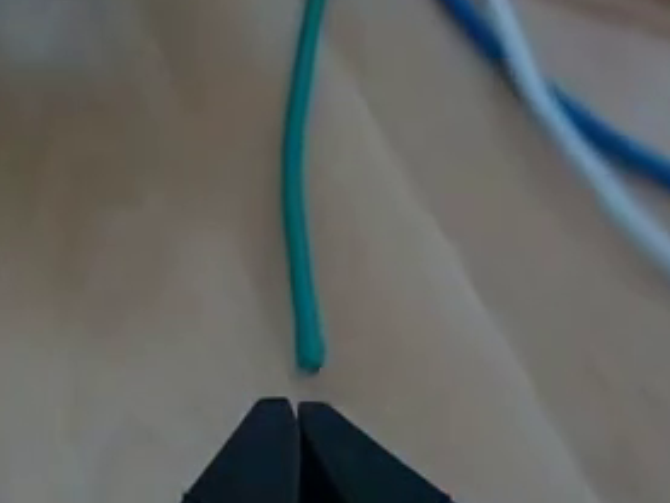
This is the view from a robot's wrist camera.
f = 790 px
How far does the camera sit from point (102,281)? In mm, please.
Depth: 174mm.

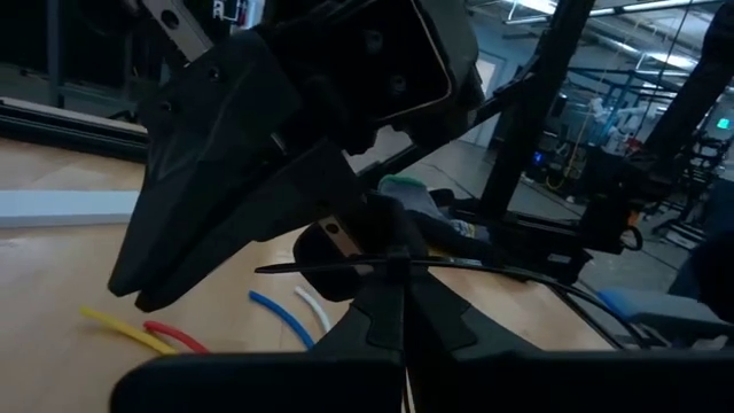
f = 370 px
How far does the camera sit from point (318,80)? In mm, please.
Depth: 132mm.

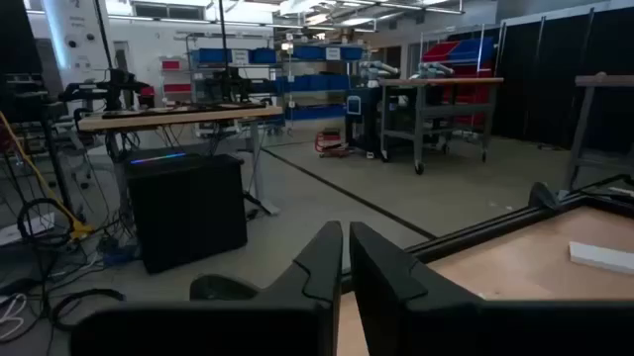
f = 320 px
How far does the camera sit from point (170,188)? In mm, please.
Depth: 1753mm.

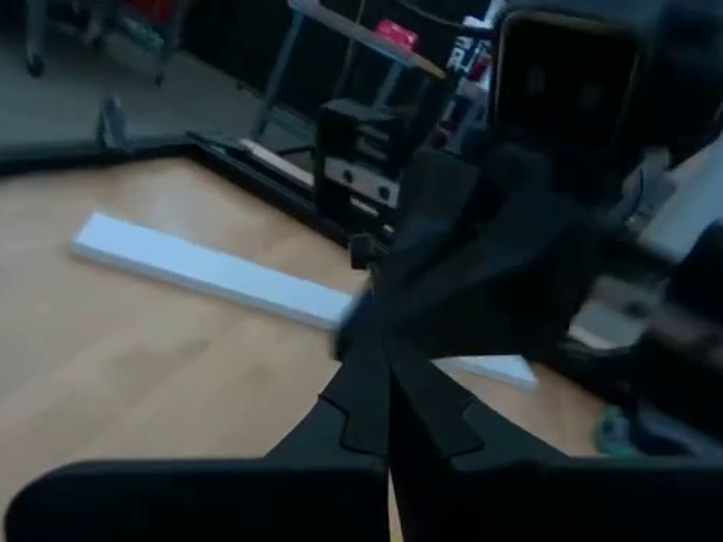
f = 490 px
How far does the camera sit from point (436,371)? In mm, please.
Depth: 87mm.

